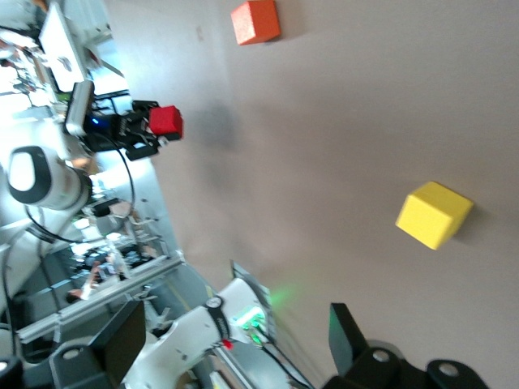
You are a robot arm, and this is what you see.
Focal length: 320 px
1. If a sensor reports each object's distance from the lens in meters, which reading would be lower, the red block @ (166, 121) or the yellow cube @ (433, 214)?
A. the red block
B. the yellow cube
B
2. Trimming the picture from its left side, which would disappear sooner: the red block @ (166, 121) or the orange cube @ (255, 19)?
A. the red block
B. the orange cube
A
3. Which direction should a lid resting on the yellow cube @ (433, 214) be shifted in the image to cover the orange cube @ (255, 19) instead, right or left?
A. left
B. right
A
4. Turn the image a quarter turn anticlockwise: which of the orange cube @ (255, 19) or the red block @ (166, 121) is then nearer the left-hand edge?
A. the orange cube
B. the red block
A
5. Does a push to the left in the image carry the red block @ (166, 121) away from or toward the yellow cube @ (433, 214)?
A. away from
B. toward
A
